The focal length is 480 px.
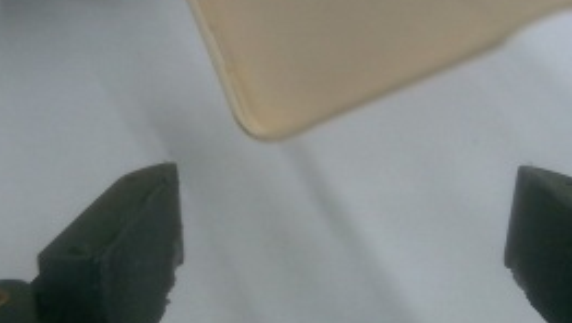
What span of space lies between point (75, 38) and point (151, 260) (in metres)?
0.215

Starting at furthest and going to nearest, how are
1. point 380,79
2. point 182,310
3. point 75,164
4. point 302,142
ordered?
1. point 302,142
2. point 75,164
3. point 182,310
4. point 380,79

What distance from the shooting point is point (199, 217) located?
0.212 m

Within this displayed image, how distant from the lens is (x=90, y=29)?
26.5cm

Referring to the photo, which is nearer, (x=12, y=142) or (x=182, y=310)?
(x=182, y=310)

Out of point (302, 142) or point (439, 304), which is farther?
point (302, 142)

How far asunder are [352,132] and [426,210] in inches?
2.19

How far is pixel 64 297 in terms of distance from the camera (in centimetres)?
6.7

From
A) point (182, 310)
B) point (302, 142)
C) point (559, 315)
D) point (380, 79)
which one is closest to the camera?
point (559, 315)

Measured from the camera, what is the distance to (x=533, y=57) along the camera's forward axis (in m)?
0.300

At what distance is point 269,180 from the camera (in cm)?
22.6

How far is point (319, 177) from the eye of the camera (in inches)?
9.05

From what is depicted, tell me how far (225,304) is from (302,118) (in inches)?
3.37

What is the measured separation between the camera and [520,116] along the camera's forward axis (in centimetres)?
26.9

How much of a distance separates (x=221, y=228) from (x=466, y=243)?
113 millimetres

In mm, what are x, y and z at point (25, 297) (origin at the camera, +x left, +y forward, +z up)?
(35, 65, -18)

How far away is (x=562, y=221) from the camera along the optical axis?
0.082m

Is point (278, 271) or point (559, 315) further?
point (278, 271)

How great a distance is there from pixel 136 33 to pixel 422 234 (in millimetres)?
187

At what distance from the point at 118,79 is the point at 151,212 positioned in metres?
0.182

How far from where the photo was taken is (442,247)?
21.6cm

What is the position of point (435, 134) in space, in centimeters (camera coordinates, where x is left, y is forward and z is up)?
(-8.1, 25.4, 1.5)

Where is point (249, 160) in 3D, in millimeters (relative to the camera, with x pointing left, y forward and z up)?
(17, 232, 1)
